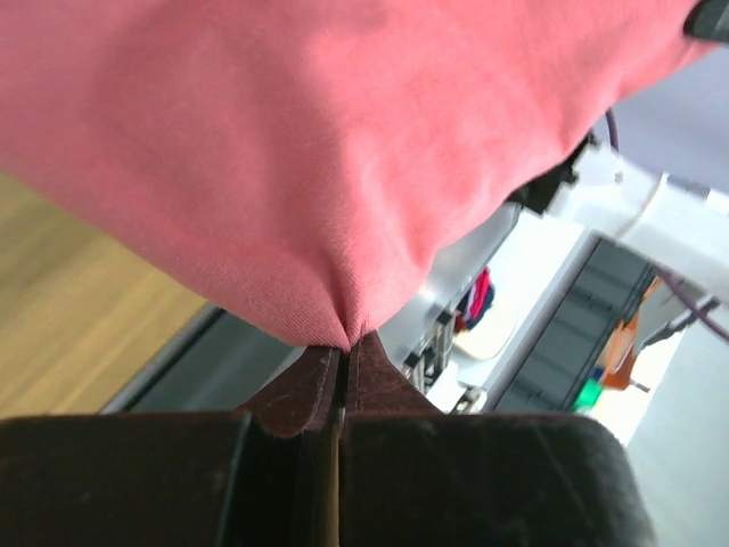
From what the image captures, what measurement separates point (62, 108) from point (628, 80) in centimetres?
20.2

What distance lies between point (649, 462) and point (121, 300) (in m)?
3.023

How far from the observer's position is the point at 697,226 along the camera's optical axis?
363 millimetres

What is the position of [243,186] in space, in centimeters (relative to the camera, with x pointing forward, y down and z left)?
(13.8, -2.9, 3.9)

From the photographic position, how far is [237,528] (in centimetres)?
3.6

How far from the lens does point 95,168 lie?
0.464 ft

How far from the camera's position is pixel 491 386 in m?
2.520

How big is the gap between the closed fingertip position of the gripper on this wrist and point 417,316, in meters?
0.639

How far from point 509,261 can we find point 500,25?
2683 millimetres

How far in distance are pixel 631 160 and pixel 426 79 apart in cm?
72.8

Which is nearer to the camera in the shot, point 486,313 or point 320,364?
point 320,364

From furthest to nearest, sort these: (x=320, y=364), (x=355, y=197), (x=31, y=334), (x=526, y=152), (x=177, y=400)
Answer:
(x=177, y=400)
(x=31, y=334)
(x=526, y=152)
(x=355, y=197)
(x=320, y=364)

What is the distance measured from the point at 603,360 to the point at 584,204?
2348 mm

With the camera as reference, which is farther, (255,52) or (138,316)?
(138,316)

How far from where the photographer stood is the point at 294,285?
0.399ft

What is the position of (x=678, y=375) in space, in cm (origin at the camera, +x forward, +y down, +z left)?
(259.3, 56.1, -182.7)

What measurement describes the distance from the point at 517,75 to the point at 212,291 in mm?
129

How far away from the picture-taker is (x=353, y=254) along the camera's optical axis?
0.125m

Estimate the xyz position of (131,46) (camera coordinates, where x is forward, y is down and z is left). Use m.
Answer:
(0.145, -0.077, 0.078)

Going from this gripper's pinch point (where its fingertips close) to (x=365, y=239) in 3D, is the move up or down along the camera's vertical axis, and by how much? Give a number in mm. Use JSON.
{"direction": "up", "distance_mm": 28}

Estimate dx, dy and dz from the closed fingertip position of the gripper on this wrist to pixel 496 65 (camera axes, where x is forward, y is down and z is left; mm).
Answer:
(9, -93, -52)

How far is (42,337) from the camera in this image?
23.2 centimetres

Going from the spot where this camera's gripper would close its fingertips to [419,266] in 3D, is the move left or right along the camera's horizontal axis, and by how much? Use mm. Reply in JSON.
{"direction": "right", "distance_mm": 23}

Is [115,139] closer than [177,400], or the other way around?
[115,139]

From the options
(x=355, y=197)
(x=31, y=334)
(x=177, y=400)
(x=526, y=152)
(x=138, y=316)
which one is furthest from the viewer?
(x=177, y=400)

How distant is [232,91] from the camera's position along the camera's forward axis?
14.4cm

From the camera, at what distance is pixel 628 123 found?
69.0 cm
